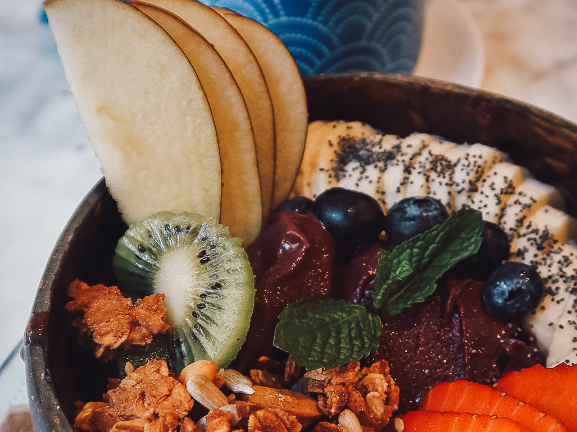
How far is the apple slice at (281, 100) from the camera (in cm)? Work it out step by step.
Opposite edges: (217, 7), (276, 206)
Actual size: about 5.0 cm
Apparent size = sqrt((276 - 217)^2 + (206 - 7)^2) = 208 px
Focal length: about 980 px
Depth = focal length * actual size / apparent size = 980 * 5.0 / 208 = 23.6 cm
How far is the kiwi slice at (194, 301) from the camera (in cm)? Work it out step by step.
Opposite edges: (178, 212), (178, 371)
Actual size: about 3.4 cm
Apparent size = 371 - 212 = 159 px
Depth = focal length * actual size / apparent size = 980 * 3.4 / 159 = 21.0 cm
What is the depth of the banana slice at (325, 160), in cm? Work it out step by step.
Opposite edges: (290, 196), (382, 134)
Actual size: about 2.8 cm
Apparent size = sqrt((382 - 290)^2 + (196 - 134)^2) = 111 px
Depth = focal length * actual size / apparent size = 980 * 2.8 / 111 = 24.7 cm
